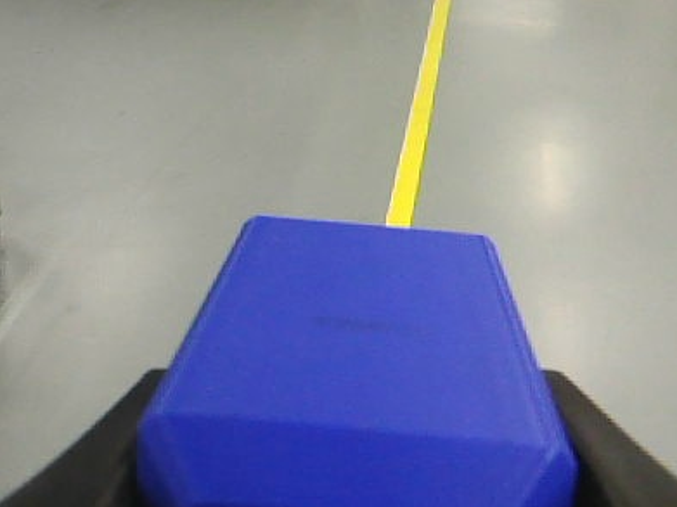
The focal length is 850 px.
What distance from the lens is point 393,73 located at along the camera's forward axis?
2514 mm

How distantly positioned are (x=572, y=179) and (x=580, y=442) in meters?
2.059

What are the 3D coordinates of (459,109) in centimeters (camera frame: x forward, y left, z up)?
(234.1, -33.3, 39.6)

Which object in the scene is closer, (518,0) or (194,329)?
(194,329)

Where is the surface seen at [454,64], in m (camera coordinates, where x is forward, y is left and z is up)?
(2.578, -0.352, 0.574)

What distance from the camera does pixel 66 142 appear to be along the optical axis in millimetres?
2100

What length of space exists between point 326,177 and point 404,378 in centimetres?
193.6

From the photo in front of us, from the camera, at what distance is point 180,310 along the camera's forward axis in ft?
5.330

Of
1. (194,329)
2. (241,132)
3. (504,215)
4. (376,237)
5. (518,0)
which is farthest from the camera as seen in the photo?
(518,0)

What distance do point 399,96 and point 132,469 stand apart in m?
2.352

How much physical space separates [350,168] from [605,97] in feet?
2.832

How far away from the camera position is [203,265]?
5.708ft

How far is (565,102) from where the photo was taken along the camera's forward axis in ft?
7.907

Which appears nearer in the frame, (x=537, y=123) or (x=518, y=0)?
(x=537, y=123)

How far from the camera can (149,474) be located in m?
0.093

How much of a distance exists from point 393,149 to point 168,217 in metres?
0.609

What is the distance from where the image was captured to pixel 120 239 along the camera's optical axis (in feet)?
5.893

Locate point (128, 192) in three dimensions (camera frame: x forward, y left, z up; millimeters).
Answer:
(1940, 471, 137)

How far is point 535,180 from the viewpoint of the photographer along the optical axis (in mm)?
2060

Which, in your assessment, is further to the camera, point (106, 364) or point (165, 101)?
point (165, 101)

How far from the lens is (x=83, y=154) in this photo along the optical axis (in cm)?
206.0

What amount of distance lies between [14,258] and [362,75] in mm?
1173

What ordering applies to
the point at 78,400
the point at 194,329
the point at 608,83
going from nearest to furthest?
the point at 194,329 < the point at 78,400 < the point at 608,83
